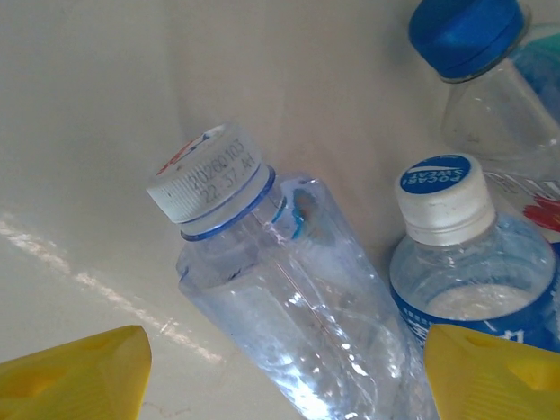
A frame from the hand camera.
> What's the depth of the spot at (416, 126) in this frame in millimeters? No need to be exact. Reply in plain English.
155 millimetres.
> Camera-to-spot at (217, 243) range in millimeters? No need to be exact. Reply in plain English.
100 millimetres or so.
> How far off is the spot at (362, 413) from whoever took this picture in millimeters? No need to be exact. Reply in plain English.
126 millimetres or so.
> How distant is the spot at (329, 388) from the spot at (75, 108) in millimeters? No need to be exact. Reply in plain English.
Somewhere around 122 millimetres.
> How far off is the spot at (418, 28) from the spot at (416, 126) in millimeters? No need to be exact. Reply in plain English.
~47 millimetres
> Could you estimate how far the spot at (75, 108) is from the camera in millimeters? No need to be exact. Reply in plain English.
Around 107 millimetres.
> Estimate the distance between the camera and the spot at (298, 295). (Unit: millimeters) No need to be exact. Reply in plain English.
It's roughly 103 millimetres from the lens.
